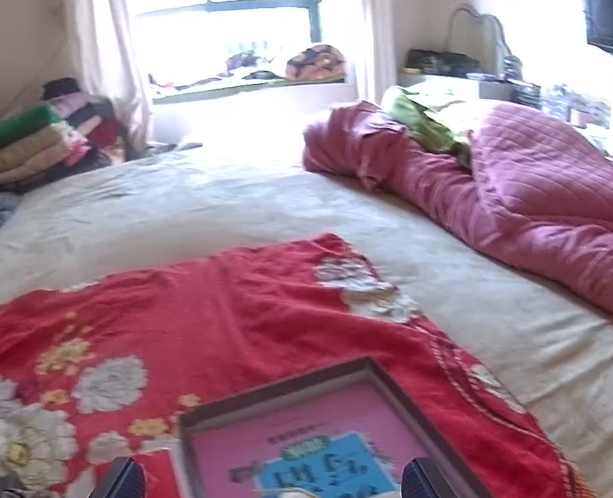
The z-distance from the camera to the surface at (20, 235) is 107.6cm.
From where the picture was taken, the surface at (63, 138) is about 169.2cm away.
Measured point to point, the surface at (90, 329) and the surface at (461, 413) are 54.0cm apart.
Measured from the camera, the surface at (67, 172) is 172.6cm away.
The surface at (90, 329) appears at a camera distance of 59.2cm.
